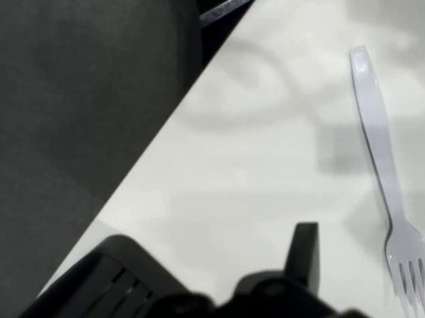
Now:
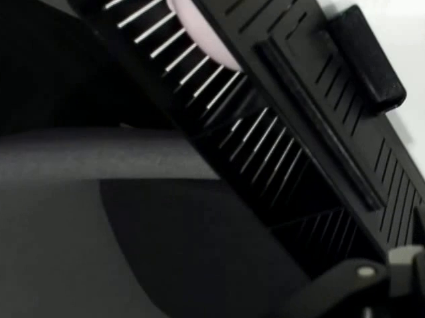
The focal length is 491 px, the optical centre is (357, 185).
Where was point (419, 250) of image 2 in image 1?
on the gripper
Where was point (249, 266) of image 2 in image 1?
out of view
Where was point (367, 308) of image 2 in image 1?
on the gripper
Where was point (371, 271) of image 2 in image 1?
on the gripper
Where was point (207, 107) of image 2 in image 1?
out of view
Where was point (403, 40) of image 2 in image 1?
out of view
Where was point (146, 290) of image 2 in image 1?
out of view
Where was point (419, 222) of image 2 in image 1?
on the gripper
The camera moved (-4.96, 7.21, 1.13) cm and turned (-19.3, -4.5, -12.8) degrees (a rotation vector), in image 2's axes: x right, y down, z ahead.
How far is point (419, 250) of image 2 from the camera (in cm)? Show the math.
Match in image 1: it moves with the camera, so can't triangulate
Depth by eye ≈ 13.8 cm
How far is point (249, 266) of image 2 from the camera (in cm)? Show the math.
Match in image 1: out of view, so can't triangulate
Depth by eye ≈ 92.1 cm
